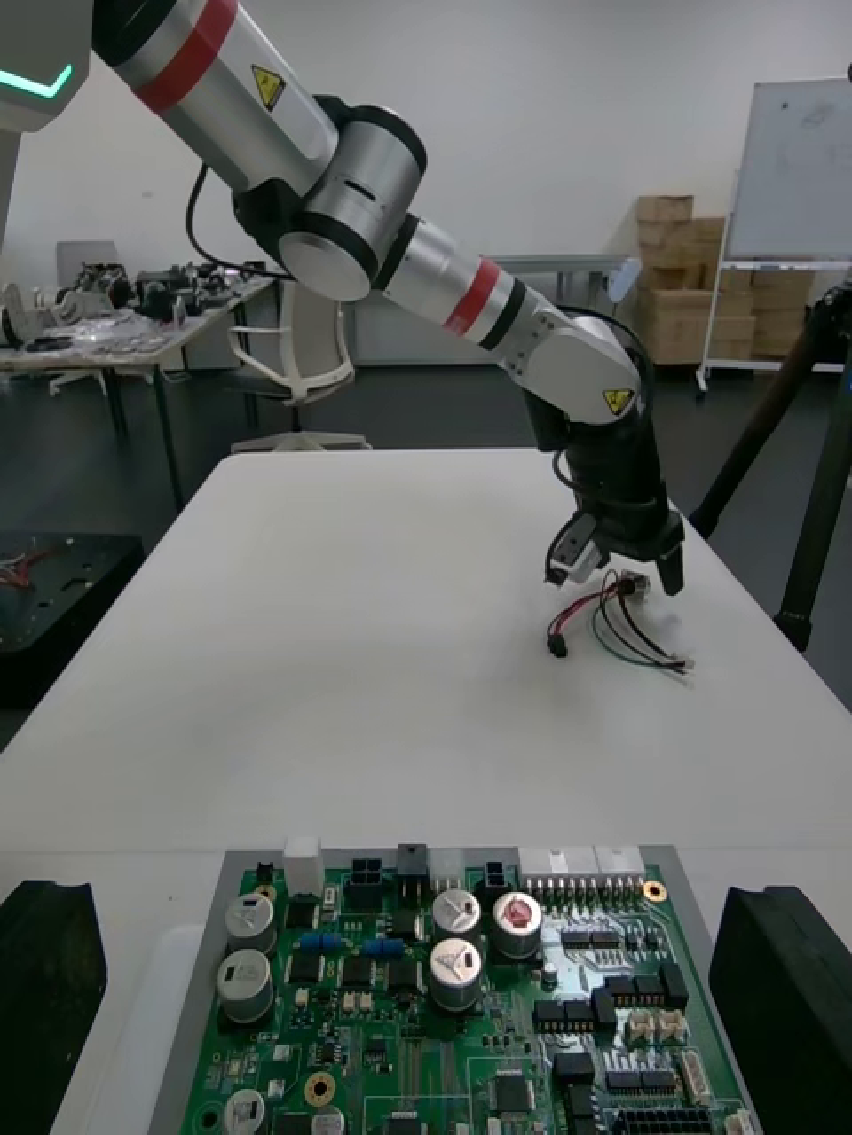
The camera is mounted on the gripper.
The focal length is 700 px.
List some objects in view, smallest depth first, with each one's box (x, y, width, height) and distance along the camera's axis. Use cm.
black tripod: [690, 280, 162, 373], 97.6 cm
white office chair: [229, 282, 142, 170], 316.8 cm
whiteboard: [726, 78, 126, 183], 389.5 cm
cardboard box: [753, 289, 53, 27], 436.6 cm
cardboard box: [637, 195, 57, 27], 438.5 cm
cardboard box: [692, 216, 34, 31], 439.6 cm
cardboard box: [712, 316, 44, 37], 444.0 cm
white office chair: [48, 241, 71, 156], 445.3 cm
cardboard box: [637, 222, 52, 26], 445.9 cm
cardboard box: [639, 241, 60, 29], 449.3 cm
cardboard box: [712, 339, 42, 21], 449.9 cm
cardboard box: [639, 312, 67, 53], 453.2 cm
cardboard box: [639, 264, 64, 25], 455.1 cm

